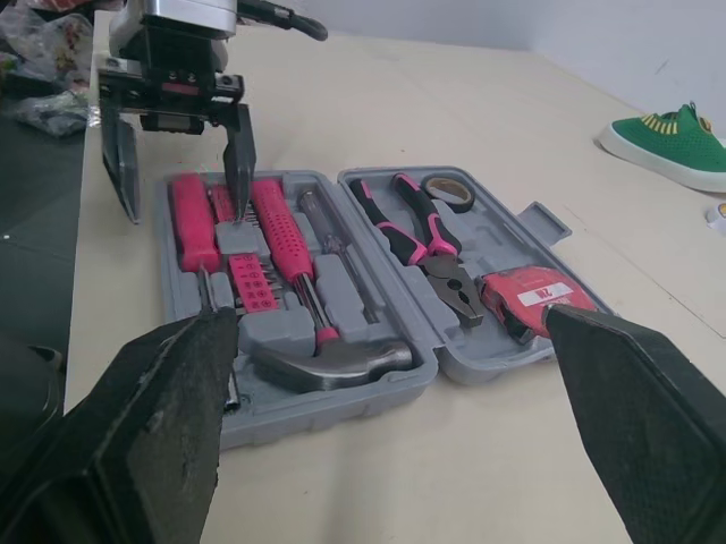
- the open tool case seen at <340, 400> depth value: 0.192 meters
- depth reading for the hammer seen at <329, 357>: 0.210 meters
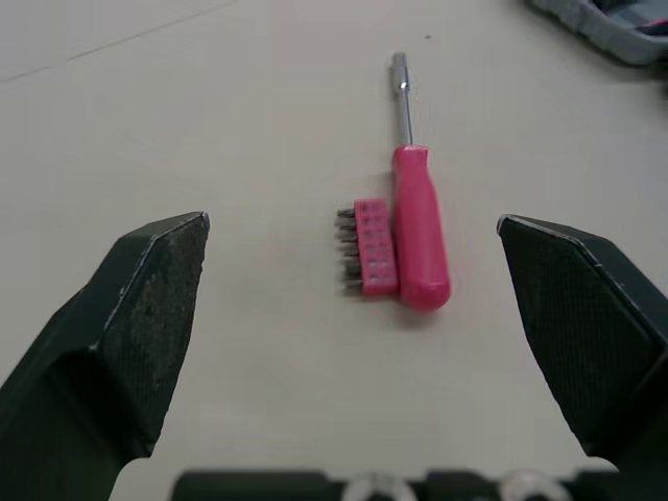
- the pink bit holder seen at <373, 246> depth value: 0.198 meters
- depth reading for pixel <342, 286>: 0.192 meters
